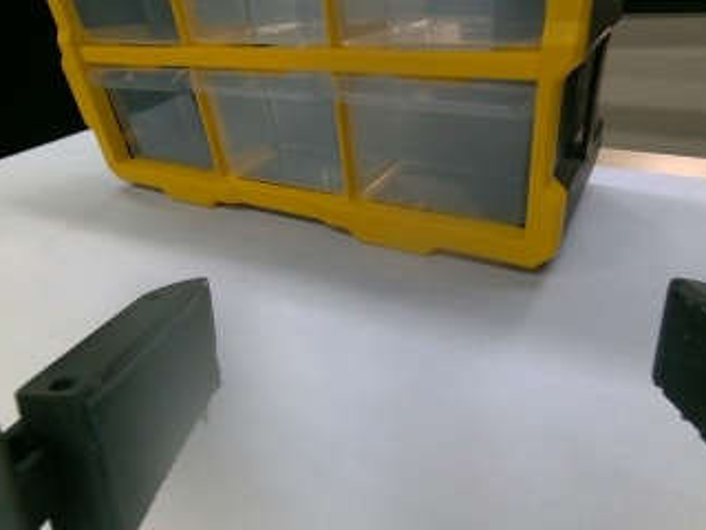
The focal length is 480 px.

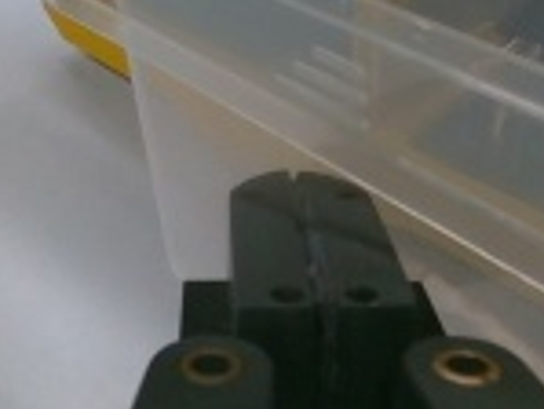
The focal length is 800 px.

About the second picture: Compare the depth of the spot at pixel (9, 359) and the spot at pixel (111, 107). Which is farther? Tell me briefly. The farther one is the spot at pixel (111, 107).
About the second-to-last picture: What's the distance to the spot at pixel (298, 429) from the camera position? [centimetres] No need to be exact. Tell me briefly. That's 20 cm.
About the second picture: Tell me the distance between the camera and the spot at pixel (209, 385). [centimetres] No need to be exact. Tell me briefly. Roughly 7 cm.
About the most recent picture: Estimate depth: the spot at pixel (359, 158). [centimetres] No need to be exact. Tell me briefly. Somewhere near 9 cm.
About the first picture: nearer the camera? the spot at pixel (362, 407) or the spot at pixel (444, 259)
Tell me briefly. The spot at pixel (362, 407) sits closer.
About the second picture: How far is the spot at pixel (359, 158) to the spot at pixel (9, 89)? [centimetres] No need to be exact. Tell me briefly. About 21 cm.
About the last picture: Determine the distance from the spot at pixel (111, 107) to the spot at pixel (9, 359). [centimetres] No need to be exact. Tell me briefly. Somewhere around 10 cm.
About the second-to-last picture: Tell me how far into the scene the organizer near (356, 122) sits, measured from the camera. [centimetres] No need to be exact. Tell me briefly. 29 cm from the camera.
